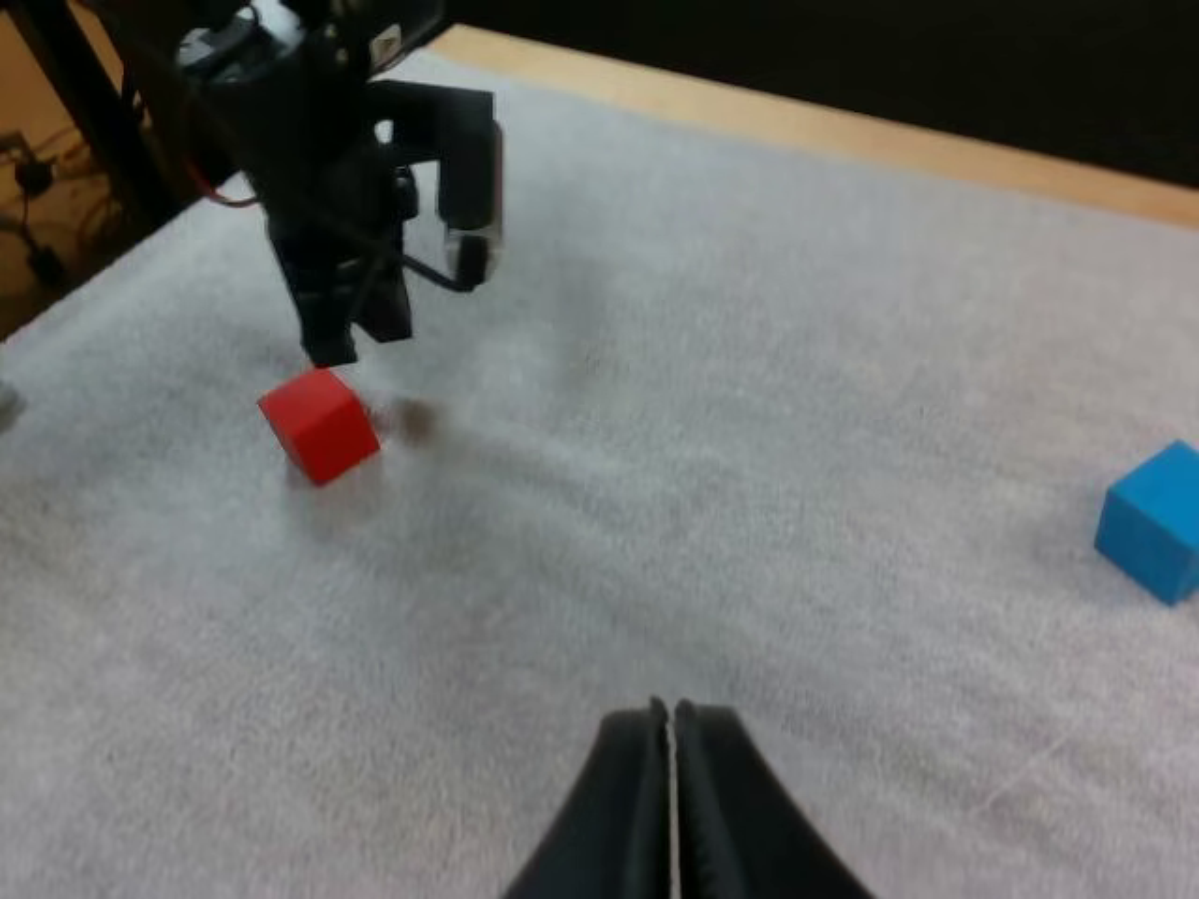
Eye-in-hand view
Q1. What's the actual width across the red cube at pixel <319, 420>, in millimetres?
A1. 42mm.

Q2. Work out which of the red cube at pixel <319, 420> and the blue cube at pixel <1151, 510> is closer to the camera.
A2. The blue cube.

